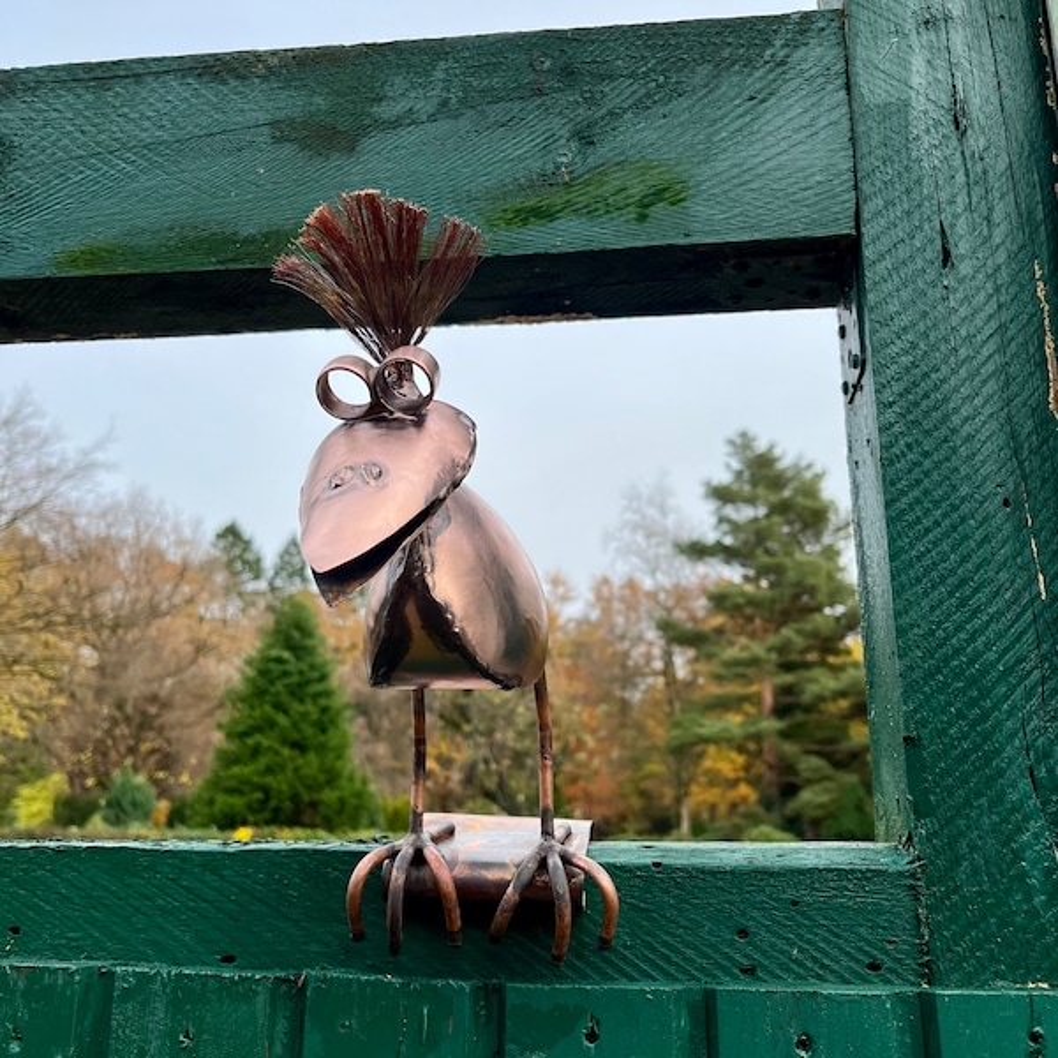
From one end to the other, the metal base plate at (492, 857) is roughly 105 millimetres.
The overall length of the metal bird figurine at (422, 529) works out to 346 millimetres.
